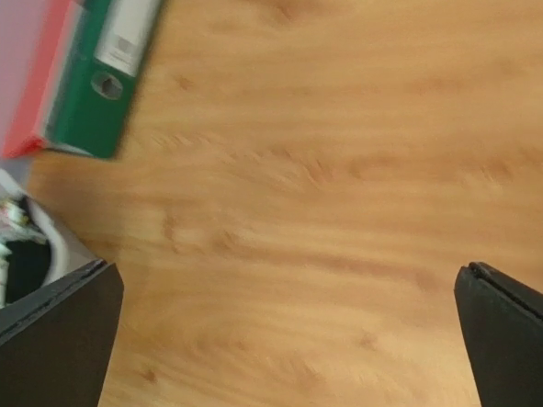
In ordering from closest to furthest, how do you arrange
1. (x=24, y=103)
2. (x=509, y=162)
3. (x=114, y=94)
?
1. (x=509, y=162)
2. (x=114, y=94)
3. (x=24, y=103)

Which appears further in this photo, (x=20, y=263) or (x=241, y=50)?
(x=241, y=50)

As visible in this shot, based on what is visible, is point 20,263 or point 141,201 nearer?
point 20,263

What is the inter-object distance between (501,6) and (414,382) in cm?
33.4

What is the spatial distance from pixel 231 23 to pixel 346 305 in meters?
0.373

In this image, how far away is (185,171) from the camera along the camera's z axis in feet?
2.287

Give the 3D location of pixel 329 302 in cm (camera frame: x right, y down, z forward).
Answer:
(5.4, 9.1, 54.6)

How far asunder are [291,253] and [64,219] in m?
0.375

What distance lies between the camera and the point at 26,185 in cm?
88.9

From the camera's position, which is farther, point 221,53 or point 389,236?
point 221,53

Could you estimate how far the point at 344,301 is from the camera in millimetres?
537

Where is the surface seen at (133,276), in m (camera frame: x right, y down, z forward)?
(-0.162, 0.086, 0.705)

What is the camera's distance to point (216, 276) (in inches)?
24.89

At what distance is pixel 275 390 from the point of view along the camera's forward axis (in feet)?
1.825

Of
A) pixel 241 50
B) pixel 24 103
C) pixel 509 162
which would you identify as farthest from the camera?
pixel 24 103

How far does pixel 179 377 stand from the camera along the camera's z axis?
628 millimetres

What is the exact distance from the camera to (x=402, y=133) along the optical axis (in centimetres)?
54.4

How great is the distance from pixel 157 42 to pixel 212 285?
347mm

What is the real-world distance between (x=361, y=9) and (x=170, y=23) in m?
0.287

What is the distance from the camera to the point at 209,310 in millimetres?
626

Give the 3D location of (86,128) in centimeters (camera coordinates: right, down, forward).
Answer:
(-22.7, -9.3, 73.5)

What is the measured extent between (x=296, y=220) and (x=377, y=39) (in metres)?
0.197

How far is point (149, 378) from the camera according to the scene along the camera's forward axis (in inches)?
25.68
